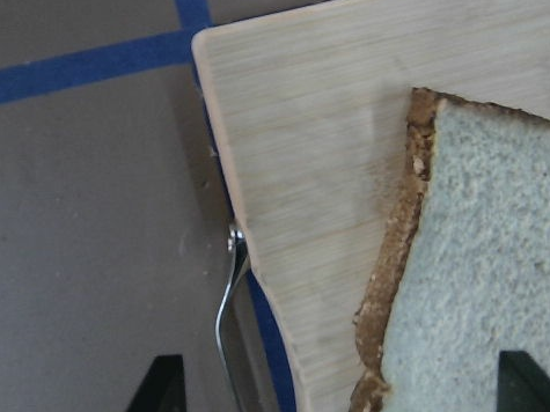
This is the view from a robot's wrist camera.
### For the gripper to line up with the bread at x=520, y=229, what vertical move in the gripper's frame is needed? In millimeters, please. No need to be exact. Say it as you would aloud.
thirty-five millimetres up

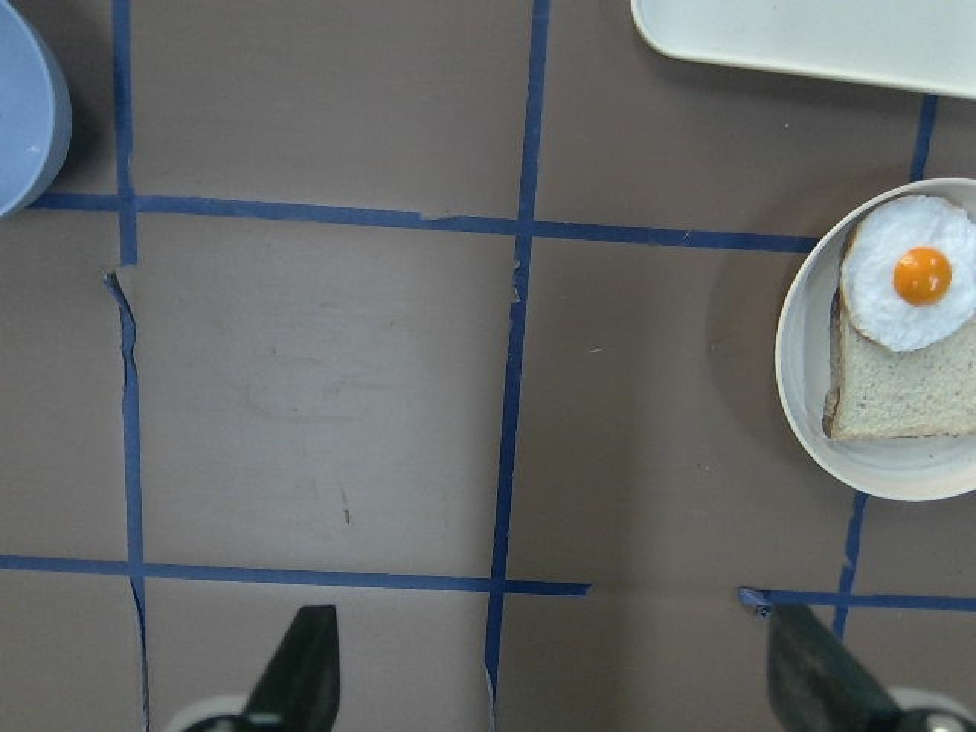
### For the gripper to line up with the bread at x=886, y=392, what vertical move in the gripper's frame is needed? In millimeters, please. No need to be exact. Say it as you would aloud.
eleven millimetres up

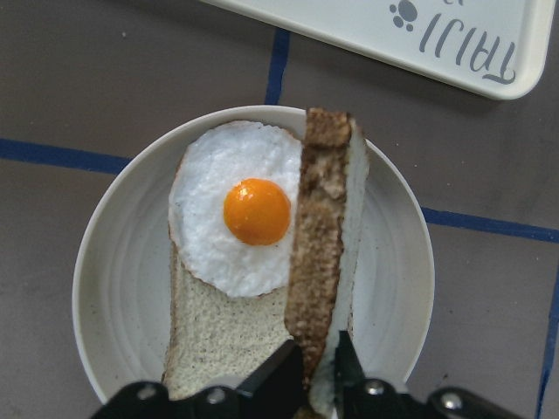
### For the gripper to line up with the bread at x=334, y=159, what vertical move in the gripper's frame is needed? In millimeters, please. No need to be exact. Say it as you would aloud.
seventy-seven millimetres up

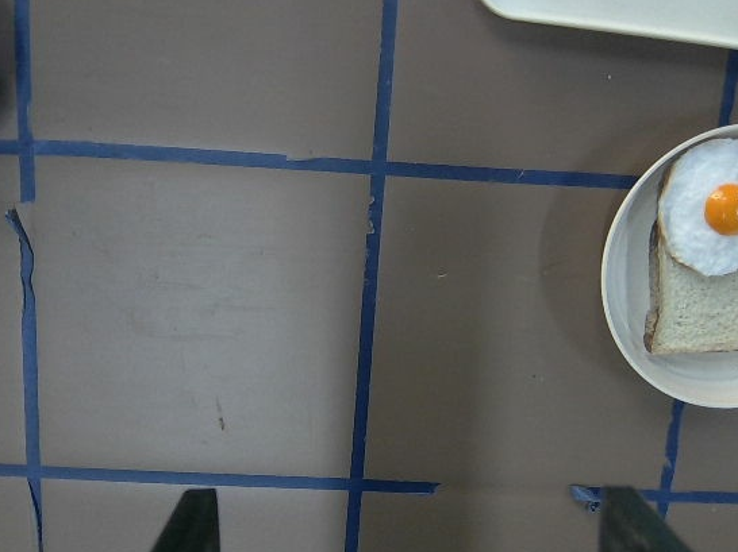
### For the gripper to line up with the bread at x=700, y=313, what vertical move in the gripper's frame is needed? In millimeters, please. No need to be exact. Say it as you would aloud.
one millimetre up

